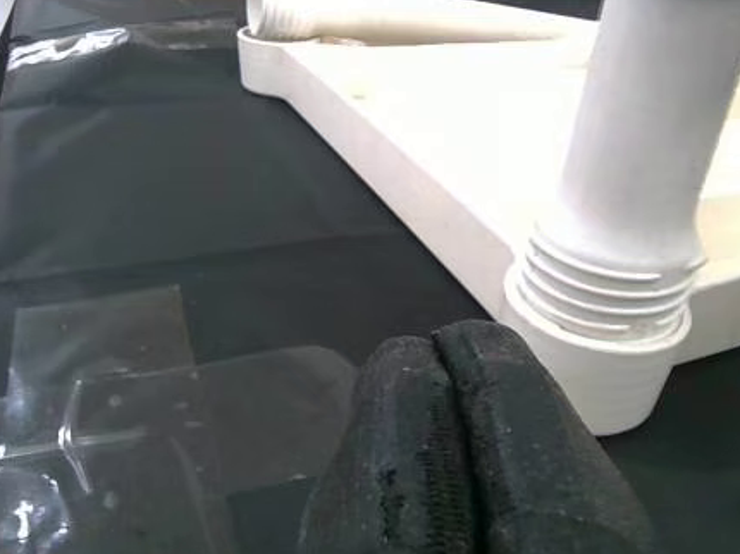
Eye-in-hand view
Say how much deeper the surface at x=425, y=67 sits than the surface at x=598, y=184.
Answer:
25.6 centimeters
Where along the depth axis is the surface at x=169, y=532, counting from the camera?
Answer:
16.8 centimeters
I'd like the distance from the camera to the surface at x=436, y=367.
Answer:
8.2 centimeters
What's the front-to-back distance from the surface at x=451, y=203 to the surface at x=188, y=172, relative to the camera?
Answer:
7.5 centimeters
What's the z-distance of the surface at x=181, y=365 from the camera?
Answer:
21.9 centimeters
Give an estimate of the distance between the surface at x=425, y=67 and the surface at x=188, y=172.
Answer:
17.0 centimeters
